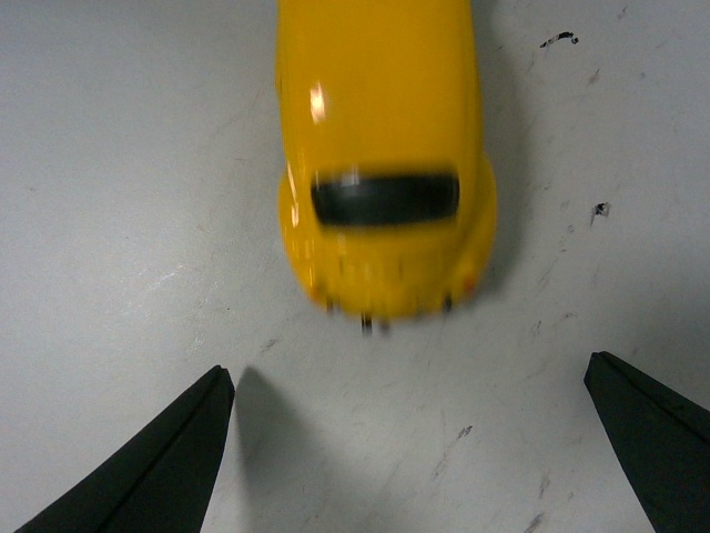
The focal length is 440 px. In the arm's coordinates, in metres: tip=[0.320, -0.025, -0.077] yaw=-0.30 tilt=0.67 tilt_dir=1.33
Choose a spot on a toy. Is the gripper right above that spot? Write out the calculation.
Toy: at (388, 189)
Spot straight below the gripper: (389, 369)
Error right in the picture ~ -0.001 m
Error up in the picture ~ 0.034 m
Picture right, in the arm's axes = (cos(yaw), sin(yaw)) = (cos(-0.30), sin(-0.30)) = (0.955, -0.296)
Picture up, in the arm's axes = (-sin(yaw), cos(yaw)) = (0.296, 0.955)
Move = error right * picture right + error up * picture up = -0.001 * (0.955, -0.296) + 0.034 * (0.296, 0.955) = (0.009, 0.033) m
Goal = tip + move = (0.320, -0.025) + (0.009, 0.033) = (0.329, 0.008) m
Distance to move = sqrt(0.009**2 + 0.033**2) = 0.034 m
Lined up (within 0.02 m)? 0.034 >= 0.02, so no
